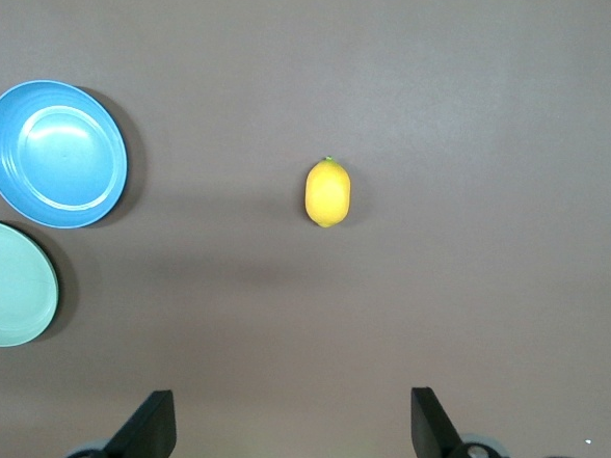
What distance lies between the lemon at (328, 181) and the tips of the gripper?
37.4 centimeters

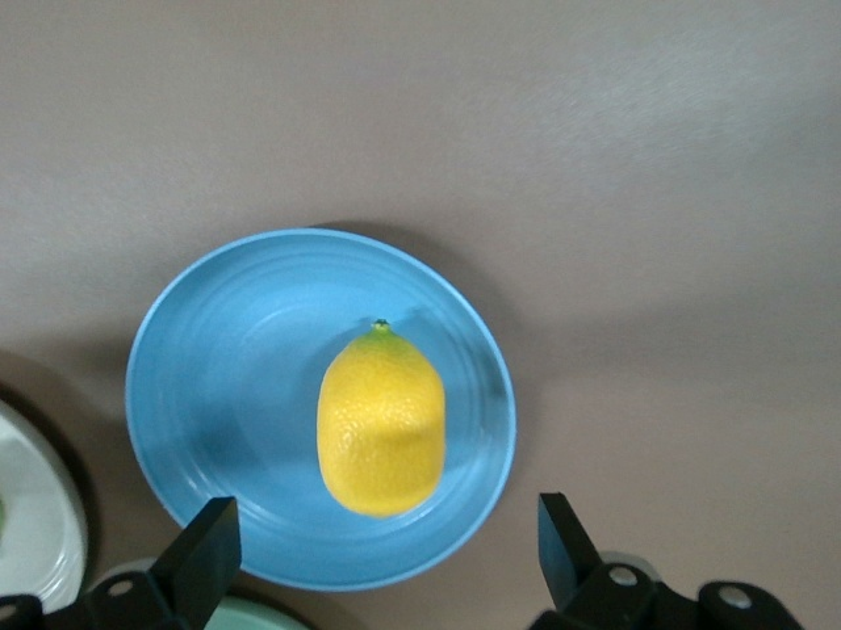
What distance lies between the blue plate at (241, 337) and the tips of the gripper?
14.2 centimeters

